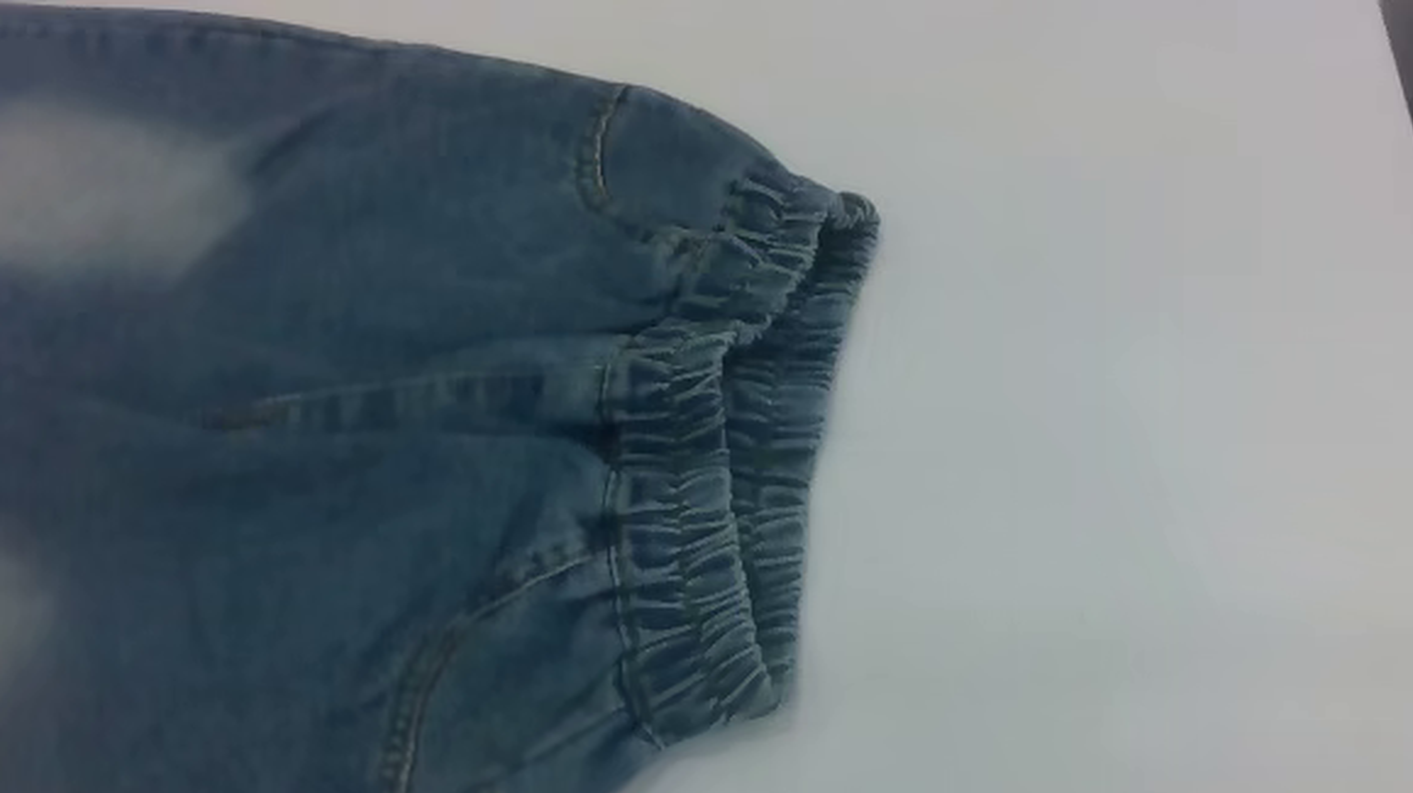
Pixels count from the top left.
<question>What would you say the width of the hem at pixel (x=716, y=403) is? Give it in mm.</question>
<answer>~69 mm</answer>
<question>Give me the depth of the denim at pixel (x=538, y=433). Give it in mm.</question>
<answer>~514 mm</answer>
